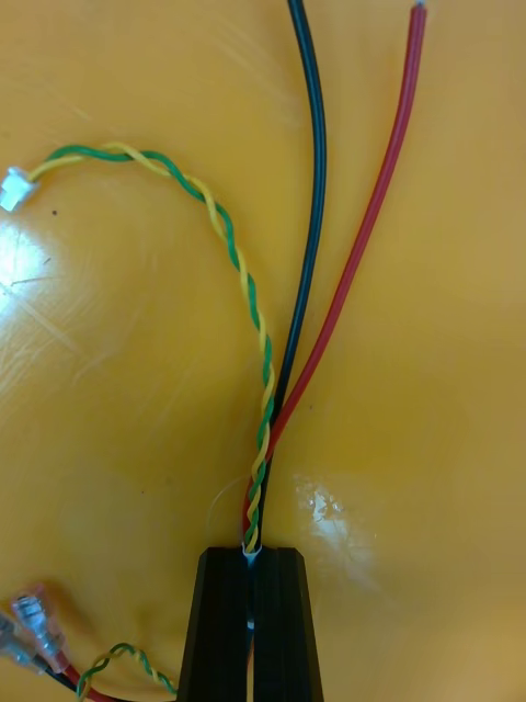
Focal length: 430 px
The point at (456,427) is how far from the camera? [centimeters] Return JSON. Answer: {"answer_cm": 8}
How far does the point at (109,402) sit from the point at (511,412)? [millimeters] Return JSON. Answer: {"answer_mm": 77}
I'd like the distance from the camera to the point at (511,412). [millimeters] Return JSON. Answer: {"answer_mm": 82}
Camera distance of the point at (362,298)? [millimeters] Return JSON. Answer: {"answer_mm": 73}
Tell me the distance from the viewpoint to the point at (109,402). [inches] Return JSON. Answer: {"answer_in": 3}
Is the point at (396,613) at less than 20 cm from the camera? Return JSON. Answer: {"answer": true}
